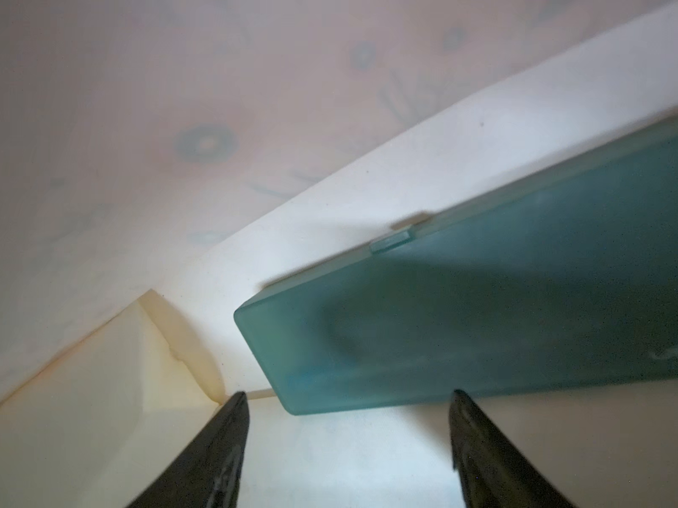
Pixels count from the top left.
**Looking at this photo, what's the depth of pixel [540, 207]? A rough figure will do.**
The depth is 98 mm.

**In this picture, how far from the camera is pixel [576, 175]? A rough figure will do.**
Its depth is about 91 mm.

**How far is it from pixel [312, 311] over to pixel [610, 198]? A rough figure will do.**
124 mm

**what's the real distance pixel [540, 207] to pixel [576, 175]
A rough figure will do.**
13 mm or so.

